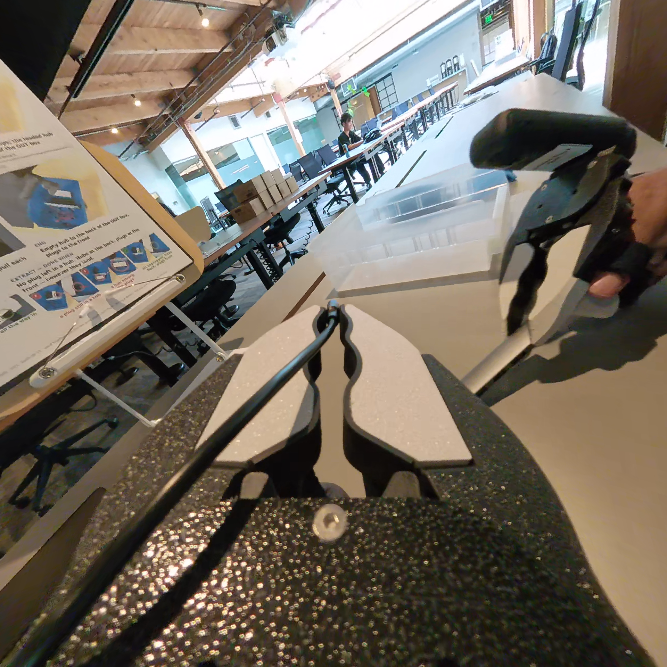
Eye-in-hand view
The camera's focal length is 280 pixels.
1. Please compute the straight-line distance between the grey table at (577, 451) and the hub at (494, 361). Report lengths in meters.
about 0.078 m
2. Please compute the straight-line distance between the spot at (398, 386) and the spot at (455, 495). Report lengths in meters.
about 0.031 m
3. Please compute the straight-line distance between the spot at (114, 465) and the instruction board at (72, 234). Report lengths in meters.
about 0.320 m
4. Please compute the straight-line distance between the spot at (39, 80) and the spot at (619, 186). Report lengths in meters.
about 4.126 m
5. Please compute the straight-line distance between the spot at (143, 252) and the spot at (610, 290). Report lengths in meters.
about 0.525 m
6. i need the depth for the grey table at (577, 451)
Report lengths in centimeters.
about 18.9 cm
